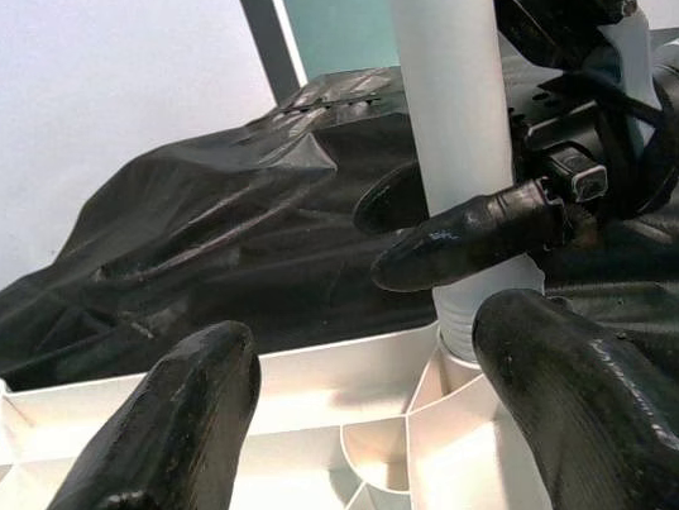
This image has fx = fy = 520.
Could you estimate how far the spot at pixel 323,33 is from the camera? [cm] Answer in JSON.
Answer:
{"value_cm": 89.4}
Please tell me the depth of the spot at pixel 656,292 as seen from the camera. [cm] Answer in JSON.
Answer:
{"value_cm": 26.6}
Estimate the distance between the camera and the spot at pixel 343,123. [cm] Answer in JSON.
Answer:
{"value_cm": 52.2}
Can you see whether the spot at pixel 415,372 or the spot at pixel 417,289 is farther from the camera? Answer in JSON.
Answer:
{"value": "spot at pixel 415,372"}
Which is farther out, the spot at pixel 340,171 or the spot at pixel 511,127? Answer in JSON.
Answer:
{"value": "spot at pixel 340,171"}
How distant is the spot at pixel 415,372 from the spot at pixel 323,33? [cm] Answer in JSON.
Answer:
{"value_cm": 78.6}
